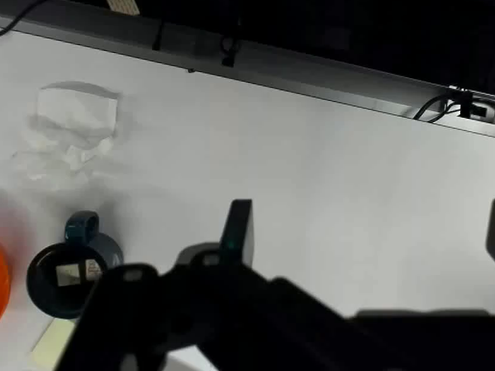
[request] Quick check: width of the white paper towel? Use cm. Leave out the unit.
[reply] 12
